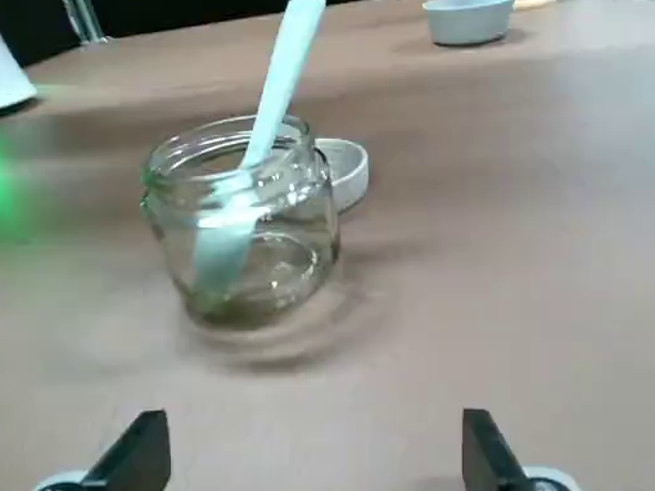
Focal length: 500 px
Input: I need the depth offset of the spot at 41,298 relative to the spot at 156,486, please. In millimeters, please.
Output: Around 139 millimeters.
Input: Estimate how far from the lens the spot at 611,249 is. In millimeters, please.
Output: Around 226 millimeters.
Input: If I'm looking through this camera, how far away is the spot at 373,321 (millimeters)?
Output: Around 212 millimeters.
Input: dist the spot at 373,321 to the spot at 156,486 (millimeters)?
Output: Around 107 millimeters.
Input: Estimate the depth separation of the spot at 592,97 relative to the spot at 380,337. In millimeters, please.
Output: Around 198 millimeters.
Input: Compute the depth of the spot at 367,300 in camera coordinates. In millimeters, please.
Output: Around 225 millimeters.
